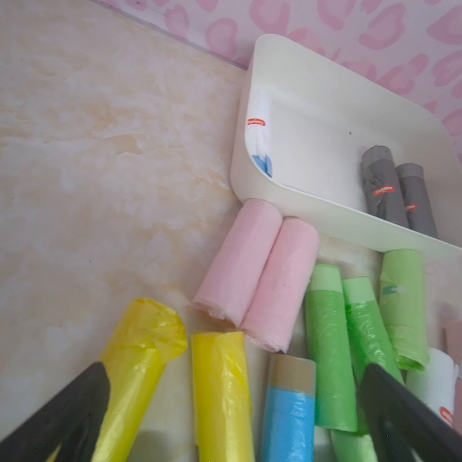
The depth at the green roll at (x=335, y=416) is 0.23 meters.
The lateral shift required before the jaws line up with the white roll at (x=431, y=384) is 0.21 meters right.
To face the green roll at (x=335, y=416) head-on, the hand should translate 0.09 meters right and 0.15 meters down.
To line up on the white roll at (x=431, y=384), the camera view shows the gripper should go down.
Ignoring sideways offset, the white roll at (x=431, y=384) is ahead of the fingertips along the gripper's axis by 0.11 meters.
